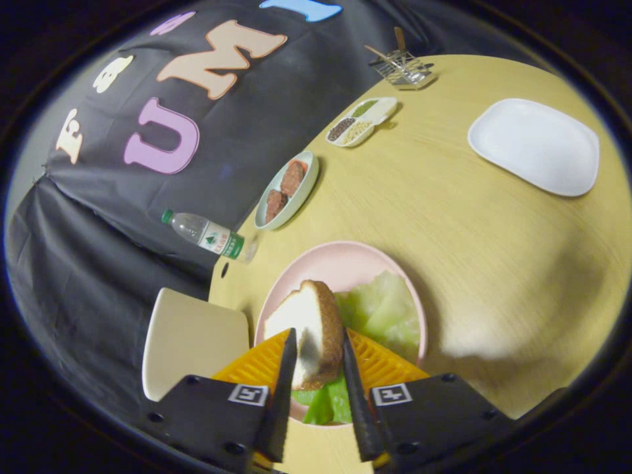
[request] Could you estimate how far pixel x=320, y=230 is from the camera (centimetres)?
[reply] 32.5cm.
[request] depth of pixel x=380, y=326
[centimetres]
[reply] 14.3cm.
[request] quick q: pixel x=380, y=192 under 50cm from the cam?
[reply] Yep.
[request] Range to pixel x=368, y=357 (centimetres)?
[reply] 9.9cm.
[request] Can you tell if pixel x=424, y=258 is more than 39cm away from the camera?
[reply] Nope.
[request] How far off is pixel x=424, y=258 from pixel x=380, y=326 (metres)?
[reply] 0.076m.
